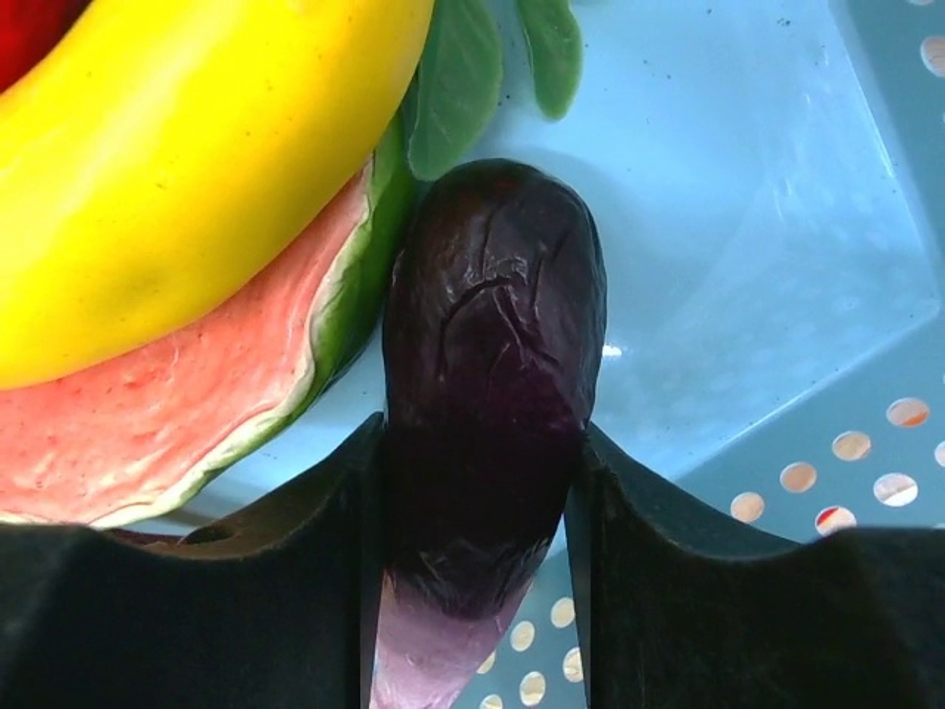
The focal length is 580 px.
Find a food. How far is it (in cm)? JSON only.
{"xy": [496, 306], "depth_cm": 9.6}
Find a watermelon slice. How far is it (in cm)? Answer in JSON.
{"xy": [110, 443], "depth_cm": 10.0}
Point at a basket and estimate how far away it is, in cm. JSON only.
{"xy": [749, 146], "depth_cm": 12.5}
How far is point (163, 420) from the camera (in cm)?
9.9
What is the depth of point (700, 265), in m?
0.14
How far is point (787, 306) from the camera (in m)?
0.14
